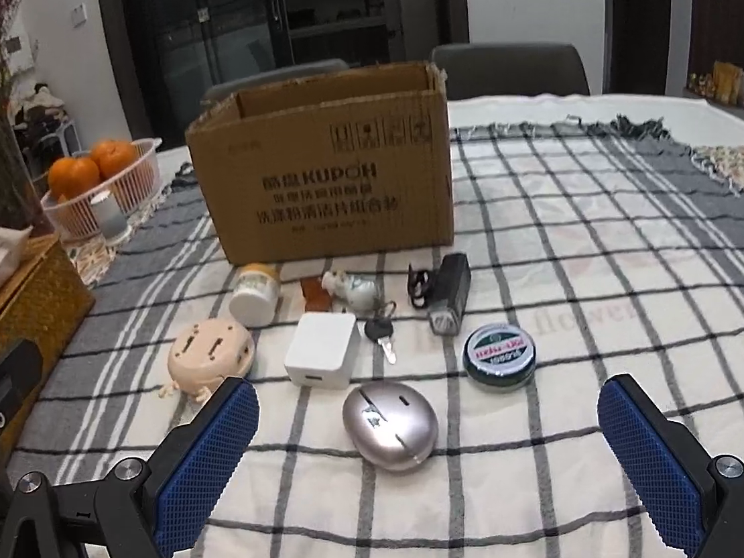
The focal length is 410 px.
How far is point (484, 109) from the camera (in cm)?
74.3
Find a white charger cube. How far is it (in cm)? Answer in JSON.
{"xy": [321, 354], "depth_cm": 26.9}
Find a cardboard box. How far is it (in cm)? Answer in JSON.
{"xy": [325, 163], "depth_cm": 32.8}
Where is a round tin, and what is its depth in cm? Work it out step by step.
Pixel: (500, 351)
Endpoints: (462, 357), (535, 357)
Size in the image = 535 - 462 = 73 px
Real size: about 4.8 cm
Distance = focal length * real size / size in the image = 410 * 4.8 / 73 = 27.0 cm
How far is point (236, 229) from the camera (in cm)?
36.3
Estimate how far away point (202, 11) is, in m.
1.330
